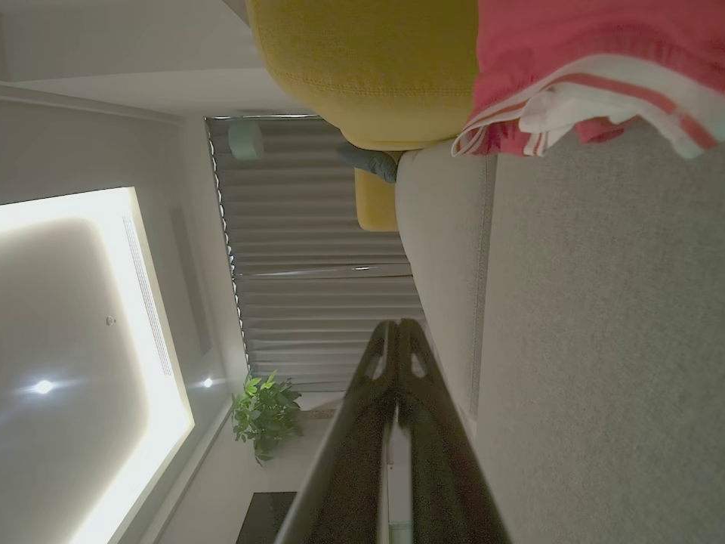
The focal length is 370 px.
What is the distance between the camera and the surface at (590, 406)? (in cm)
19.0cm.
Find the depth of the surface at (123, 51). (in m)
1.788m.
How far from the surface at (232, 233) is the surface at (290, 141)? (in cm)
109.0cm.
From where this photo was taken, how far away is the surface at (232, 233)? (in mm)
3981mm.
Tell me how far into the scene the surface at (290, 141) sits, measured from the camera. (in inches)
146.8in.
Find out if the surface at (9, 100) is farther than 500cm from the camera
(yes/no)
No.
